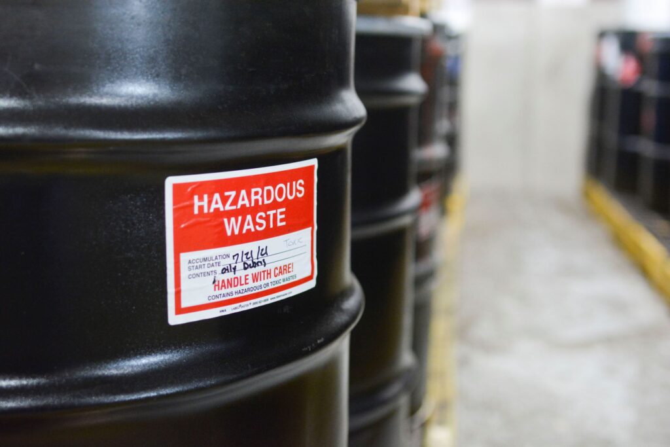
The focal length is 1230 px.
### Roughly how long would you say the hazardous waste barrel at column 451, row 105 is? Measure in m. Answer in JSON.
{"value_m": 0.68}

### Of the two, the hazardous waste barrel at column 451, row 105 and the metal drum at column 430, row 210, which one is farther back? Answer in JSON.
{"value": "hazardous waste barrel"}

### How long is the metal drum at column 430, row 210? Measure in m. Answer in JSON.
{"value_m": 0.84}

